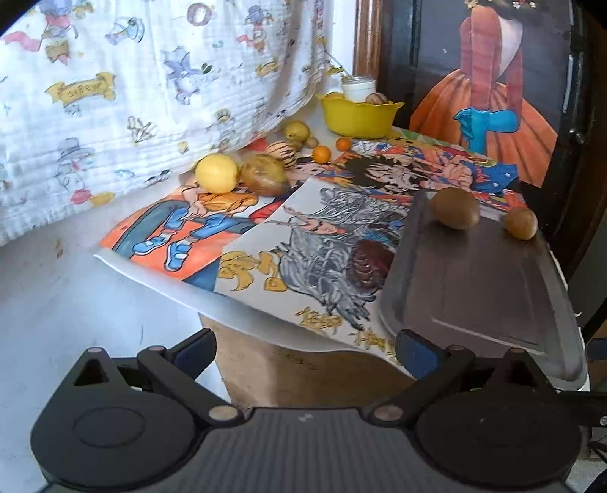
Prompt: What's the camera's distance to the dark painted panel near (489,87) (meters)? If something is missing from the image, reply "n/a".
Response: 0.677

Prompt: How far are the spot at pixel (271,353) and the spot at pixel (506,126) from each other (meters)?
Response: 1.047

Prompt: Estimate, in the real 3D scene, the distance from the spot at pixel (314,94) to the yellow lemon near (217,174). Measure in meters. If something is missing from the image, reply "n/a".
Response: 0.446

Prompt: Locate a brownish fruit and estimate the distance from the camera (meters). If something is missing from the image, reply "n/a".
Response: (264,175), 0.328m

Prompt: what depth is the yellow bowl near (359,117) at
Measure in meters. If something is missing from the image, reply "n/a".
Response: 0.564

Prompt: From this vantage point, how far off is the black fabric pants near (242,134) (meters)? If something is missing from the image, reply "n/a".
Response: n/a

